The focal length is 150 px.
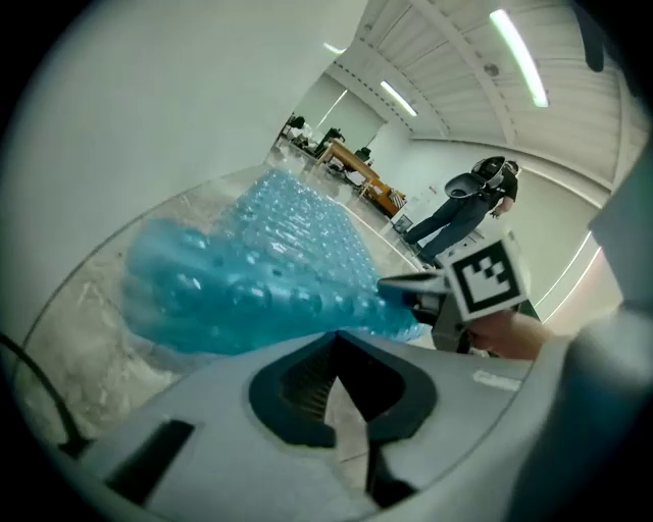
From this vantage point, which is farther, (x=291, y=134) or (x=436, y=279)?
(x=291, y=134)

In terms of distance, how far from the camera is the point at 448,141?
9.543 ft

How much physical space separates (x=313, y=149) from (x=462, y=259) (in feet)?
16.39

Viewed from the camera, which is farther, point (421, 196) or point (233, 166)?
point (421, 196)

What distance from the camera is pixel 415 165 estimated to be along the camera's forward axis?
3.74m

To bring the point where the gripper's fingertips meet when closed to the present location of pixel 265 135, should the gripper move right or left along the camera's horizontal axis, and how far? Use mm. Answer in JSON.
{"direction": "left", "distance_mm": 202}

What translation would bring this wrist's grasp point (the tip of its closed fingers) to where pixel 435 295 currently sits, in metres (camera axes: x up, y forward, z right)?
(0.008, 0.065, 0.125)

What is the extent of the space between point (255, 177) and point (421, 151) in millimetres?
5300

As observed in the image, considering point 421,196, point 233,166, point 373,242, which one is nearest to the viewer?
point 233,166

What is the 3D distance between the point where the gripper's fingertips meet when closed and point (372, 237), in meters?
0.79

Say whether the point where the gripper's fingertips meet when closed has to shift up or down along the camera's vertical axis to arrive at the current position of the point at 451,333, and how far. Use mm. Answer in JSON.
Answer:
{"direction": "down", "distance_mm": 37}

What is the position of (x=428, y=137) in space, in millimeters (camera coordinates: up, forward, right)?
(3702, 3448, 2872)

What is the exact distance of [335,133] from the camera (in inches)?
149.34

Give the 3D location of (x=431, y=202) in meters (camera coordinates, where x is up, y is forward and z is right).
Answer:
(1.220, 2.820, 2.082)

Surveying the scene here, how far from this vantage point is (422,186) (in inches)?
130.90

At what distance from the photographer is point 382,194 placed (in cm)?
337.1

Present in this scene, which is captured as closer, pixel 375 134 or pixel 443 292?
pixel 443 292

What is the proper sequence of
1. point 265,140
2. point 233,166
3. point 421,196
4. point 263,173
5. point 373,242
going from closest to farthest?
point 233,166
point 265,140
point 263,173
point 373,242
point 421,196

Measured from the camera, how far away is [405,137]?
4175mm

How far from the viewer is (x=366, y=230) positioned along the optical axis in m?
0.85

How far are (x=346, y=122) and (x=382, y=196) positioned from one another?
306.9 centimetres

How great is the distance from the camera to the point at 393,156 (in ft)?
15.00

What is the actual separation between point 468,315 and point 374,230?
95.9cm

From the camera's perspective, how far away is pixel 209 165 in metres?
0.20

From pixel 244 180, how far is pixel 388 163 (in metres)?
5.80

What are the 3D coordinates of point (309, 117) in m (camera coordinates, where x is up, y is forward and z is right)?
(4.532, 3.840, -0.716)

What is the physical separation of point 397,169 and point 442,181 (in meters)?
1.94
